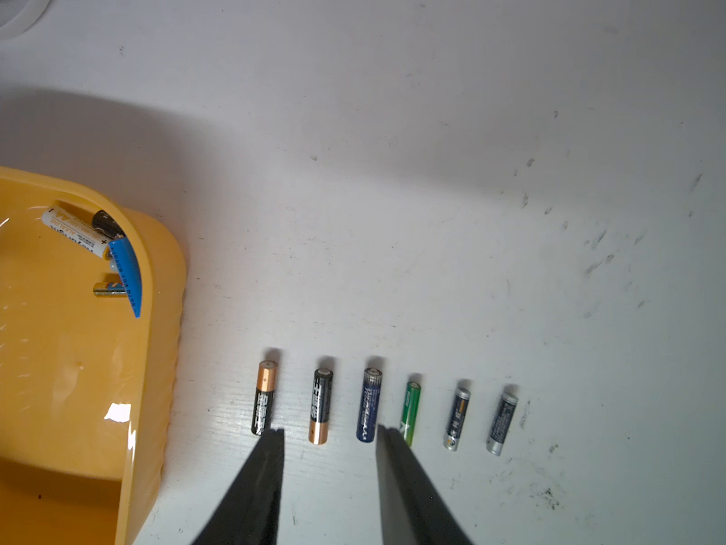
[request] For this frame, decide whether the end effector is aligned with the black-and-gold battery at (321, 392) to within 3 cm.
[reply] No
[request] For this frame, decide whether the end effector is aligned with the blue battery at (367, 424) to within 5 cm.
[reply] No
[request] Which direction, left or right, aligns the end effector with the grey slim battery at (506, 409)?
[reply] Right, judging by the image.
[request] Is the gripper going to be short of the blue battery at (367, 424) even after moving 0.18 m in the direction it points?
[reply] No
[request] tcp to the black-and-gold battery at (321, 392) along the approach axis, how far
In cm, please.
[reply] Roughly 9.4 cm.
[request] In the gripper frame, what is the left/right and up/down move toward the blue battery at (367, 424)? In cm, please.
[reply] To center the blue battery at (367, 424) on the tool axis, the gripper moves 2.8 cm to the right and 10.0 cm down.
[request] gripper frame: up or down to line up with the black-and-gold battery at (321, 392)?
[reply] Shift down.
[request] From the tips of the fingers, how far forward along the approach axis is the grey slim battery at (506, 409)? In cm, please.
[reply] I'd say 9.4 cm.
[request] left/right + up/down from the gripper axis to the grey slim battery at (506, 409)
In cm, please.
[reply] Go 12.9 cm to the right and 9.4 cm down.
